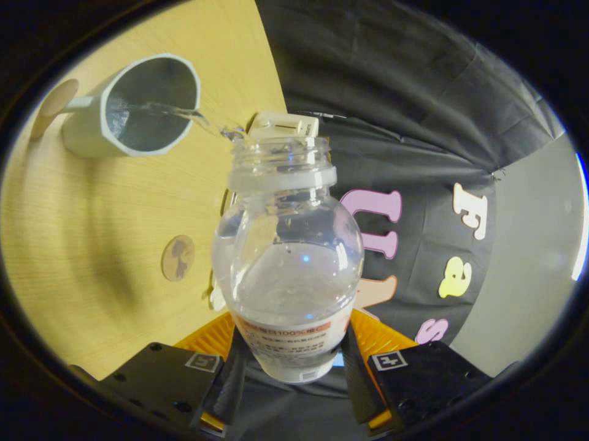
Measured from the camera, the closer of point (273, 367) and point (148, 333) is point (273, 367).
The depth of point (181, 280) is 29.4 centimeters.
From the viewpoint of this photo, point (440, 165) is 83.2 centimeters away.
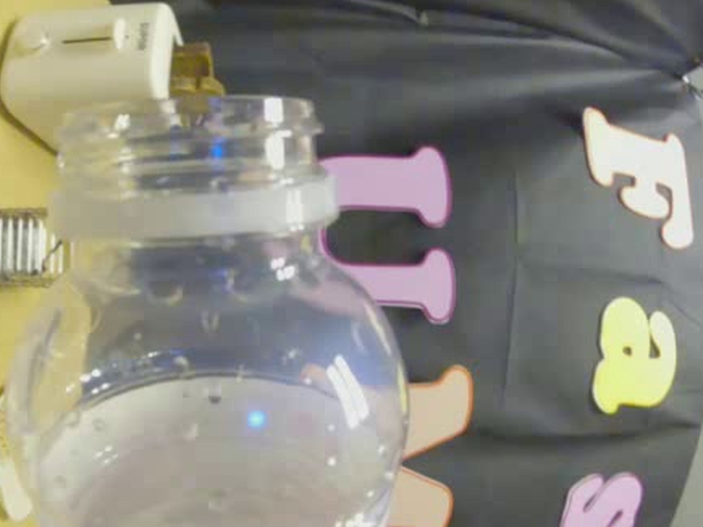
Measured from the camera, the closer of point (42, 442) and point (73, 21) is point (42, 442).
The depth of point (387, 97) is 94.4 centimeters.
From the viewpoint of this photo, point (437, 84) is 96.9 centimeters away.
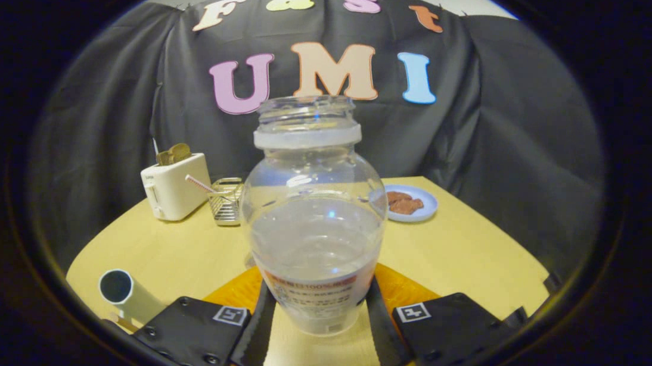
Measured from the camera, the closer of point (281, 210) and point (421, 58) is point (281, 210).
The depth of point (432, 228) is 40.2 centimeters.
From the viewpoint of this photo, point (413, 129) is 73.4 centimeters away.
